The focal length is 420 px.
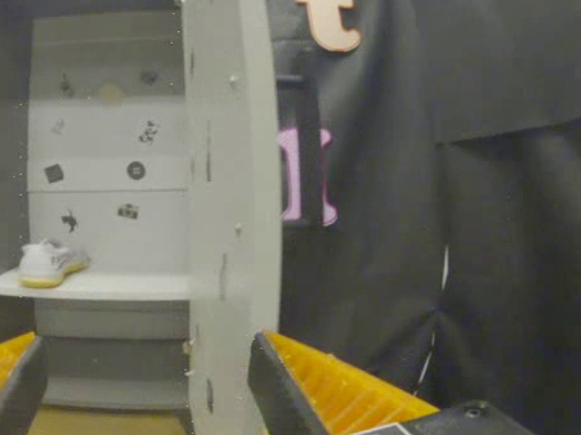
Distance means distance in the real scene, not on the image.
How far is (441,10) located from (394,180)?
1.877ft

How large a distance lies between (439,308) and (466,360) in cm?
20.1

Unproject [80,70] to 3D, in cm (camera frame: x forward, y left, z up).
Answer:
(73.1, 40.9, 34.8)

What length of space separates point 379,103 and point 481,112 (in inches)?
11.40

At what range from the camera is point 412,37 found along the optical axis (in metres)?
1.114

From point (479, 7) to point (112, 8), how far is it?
90.4 cm

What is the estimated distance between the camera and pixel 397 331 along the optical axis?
1.149m

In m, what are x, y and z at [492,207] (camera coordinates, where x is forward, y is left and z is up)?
(1.003, -0.532, 0.016)

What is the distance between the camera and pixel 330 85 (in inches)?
42.56

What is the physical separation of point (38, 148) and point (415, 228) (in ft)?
3.139

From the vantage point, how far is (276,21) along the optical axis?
1.052m

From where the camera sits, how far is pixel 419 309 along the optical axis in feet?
3.767

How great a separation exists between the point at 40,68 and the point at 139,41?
22.2 centimetres

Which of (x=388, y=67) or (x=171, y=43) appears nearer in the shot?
(x=171, y=43)

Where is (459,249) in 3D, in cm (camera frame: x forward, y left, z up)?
(111.8, -48.2, -10.4)

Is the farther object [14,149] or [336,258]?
[336,258]

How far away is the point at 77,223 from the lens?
0.748 metres

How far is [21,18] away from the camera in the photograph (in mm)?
618

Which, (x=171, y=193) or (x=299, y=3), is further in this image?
(x=299, y=3)

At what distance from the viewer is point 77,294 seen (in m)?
0.543

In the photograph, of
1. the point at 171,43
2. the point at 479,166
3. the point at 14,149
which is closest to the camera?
the point at 14,149

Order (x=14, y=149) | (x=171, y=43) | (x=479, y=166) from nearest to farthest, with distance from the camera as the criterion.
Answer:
1. (x=14, y=149)
2. (x=171, y=43)
3. (x=479, y=166)

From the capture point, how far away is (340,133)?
1.081m
